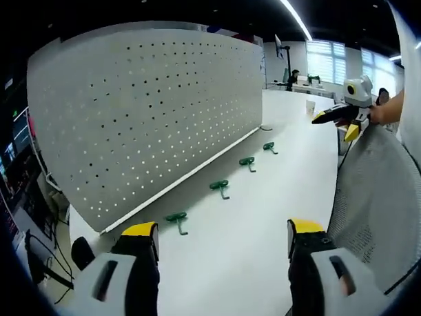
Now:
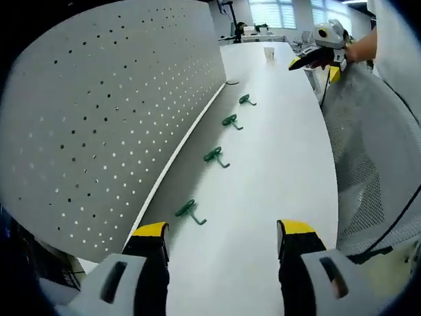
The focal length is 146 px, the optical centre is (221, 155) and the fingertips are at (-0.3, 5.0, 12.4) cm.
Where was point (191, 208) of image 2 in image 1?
[181, 219]
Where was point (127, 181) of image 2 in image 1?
[140, 176]
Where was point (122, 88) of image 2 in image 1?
[162, 104]
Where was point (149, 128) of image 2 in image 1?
[175, 144]
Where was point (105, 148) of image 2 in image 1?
[134, 142]
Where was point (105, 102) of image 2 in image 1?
[146, 110]
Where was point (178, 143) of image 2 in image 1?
[196, 166]
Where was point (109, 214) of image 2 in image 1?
[114, 192]
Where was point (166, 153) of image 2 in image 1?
[182, 169]
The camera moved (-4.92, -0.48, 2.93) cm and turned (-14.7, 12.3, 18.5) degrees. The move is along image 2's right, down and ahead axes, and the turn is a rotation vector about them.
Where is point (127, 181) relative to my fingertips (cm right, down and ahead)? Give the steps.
In image 1: (140, 176)
Lens distortion: too large to triangulate
Estimated depth ~ 21.4 cm
Right of the camera ~ -16.6 cm
Down from the camera ~ 4.5 cm
Offset = (right, down, depth) - fingertips = (-16.6, 4.5, 21.4) - (-0.3, 5.0, 12.4) = (-16.3, -0.5, 9.0) cm
Between the fingers? no
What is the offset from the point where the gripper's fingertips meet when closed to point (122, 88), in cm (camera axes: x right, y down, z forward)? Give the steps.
In image 1: (162, 104)
Lens distortion: too large to triangulate
Estimated depth ~ 17.7 cm
Right of the camera ~ -15.9 cm
Down from the camera ~ -10.7 cm
Offset = (right, down, depth) - fingertips = (-15.9, -10.7, 17.7) - (-0.3, 5.0, 12.4) = (-15.6, -15.7, 5.3) cm
Between the fingers? no
